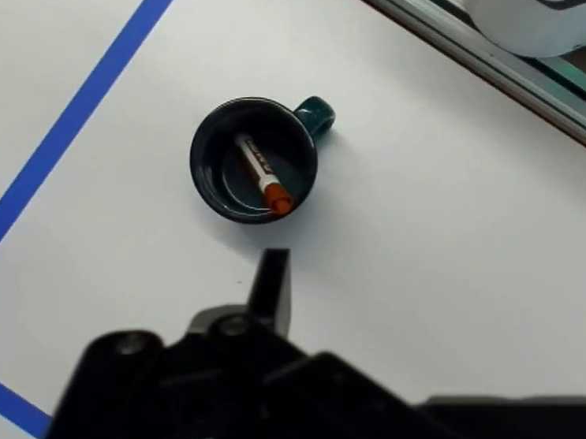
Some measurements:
1. The cap @ x=278, y=199 is how far from the camera in centimeters? Digits only.
45.1
2. Given 100 cm, is the surface at x=536, y=227 nearer the camera than that?
yes
3. Please compute the straight-line distance between the barrel @ x=255, y=158 and the cap @ x=278, y=199. Report lengths in centimeters. Digits only.
6.4
4. hey which is further back, the surface at x=567, y=37 or the surface at x=285, y=57
surface at x=285, y=57
5. Taking 120 cm as the threshold, is the barrel @ x=255, y=158 beyond it from the camera?
no
6. Estimate depth: the surface at x=9, y=116. Report lengths in centimeters. Digits only.
57.2
